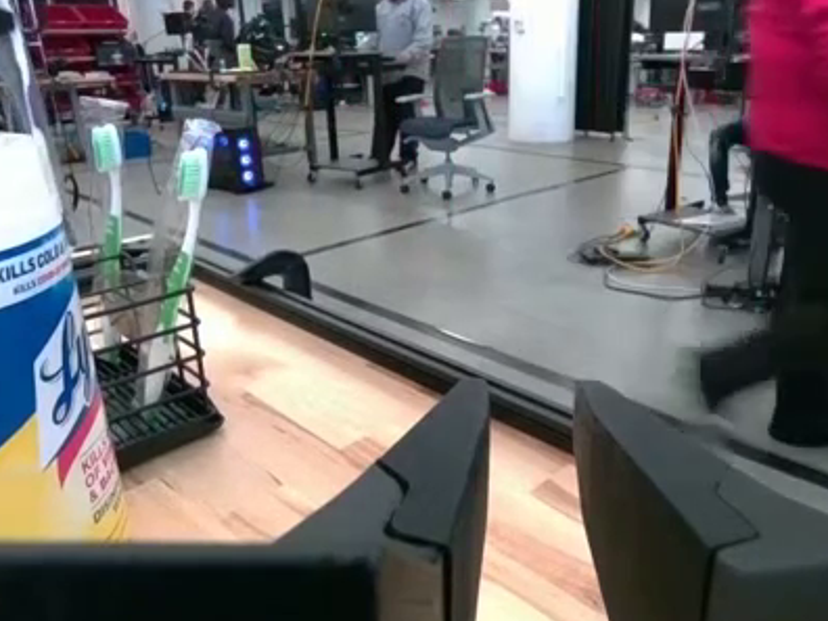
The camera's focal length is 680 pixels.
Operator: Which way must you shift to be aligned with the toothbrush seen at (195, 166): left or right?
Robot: left
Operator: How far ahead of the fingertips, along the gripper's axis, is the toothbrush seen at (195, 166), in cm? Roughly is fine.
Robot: 29 centimetres
